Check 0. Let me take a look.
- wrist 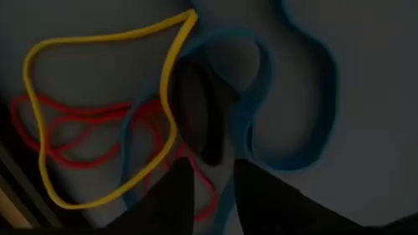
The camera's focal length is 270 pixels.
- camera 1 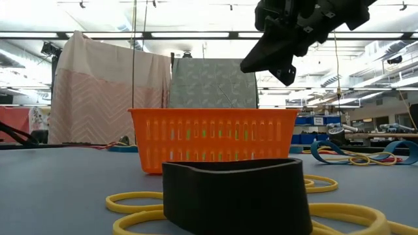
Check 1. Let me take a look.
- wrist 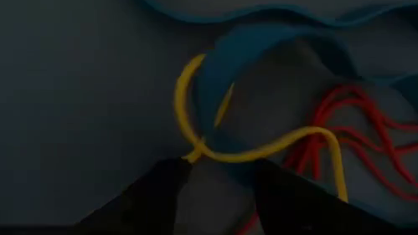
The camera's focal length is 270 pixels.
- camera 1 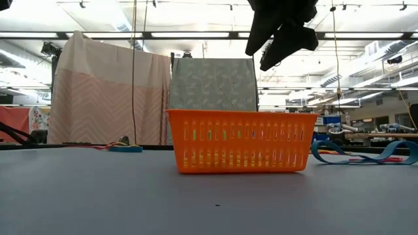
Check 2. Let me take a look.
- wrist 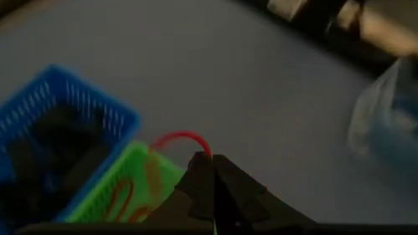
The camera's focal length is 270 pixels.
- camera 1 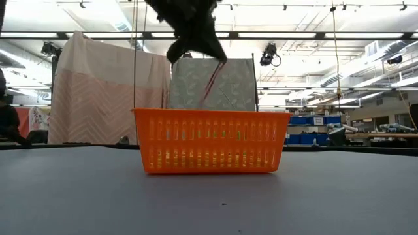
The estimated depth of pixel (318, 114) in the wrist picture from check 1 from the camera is 11.3 cm.
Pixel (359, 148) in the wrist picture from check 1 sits 12.4 cm from the camera.
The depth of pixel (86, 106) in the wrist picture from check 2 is 27.9 cm.
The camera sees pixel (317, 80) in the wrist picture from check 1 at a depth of 11.2 cm.
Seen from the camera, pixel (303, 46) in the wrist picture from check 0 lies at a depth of 14.0 cm.
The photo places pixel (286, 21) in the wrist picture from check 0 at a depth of 13.2 cm.
